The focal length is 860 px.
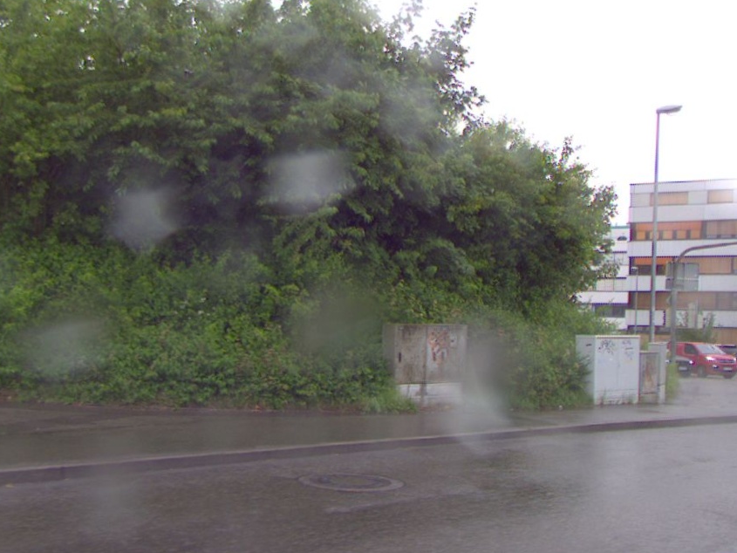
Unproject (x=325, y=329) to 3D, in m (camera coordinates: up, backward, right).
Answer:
(-0.96, -16.29, -0.83)

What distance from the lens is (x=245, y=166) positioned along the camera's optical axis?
16.5 metres

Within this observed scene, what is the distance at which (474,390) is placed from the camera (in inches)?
692

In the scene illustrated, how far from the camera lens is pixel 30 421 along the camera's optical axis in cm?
1340

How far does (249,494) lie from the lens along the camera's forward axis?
14462mm

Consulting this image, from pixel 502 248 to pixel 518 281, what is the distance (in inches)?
60.9

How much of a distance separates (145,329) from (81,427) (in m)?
1.94

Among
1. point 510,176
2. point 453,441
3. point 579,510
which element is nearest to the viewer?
point 579,510

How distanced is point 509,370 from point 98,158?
9.38m

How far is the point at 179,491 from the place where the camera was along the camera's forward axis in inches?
550

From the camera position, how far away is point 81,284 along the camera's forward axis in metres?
14.9

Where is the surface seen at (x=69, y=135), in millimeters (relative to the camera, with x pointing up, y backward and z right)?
(2544, -15616, -5572)

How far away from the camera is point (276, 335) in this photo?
15315mm

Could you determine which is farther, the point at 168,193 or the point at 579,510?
the point at 168,193

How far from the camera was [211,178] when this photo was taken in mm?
16746

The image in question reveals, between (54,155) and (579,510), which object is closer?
(579,510)

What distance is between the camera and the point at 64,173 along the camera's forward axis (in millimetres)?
17867

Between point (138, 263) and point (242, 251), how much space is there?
205 centimetres

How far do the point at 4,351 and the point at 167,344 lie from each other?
2658 mm

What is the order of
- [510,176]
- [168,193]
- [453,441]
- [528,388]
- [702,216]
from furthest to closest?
[702,216], [510,176], [528,388], [168,193], [453,441]

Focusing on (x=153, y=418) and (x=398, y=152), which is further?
(x=398, y=152)

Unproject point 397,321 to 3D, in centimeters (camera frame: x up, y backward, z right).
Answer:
(-84, -1675, 52)

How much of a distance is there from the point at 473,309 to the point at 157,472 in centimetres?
1243
